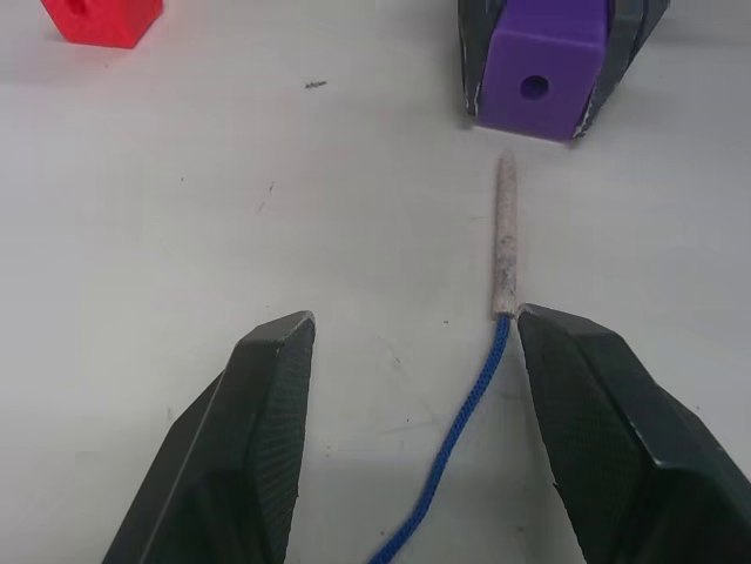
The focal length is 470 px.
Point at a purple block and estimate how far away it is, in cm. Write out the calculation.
Location: (546, 53)
Endpoints: (488, 52), (597, 73)
Span in pixels = sqrt((597 - 488)**2 + (73 - 52)**2) = 111 px
True span ~ 3.0 cm
Distance from the camera = focal length * true span / span in pixels = 470 * 3.0 / 111 = 12.7 cm
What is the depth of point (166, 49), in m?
0.19
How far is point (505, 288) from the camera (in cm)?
11.2
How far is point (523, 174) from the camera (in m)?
0.14
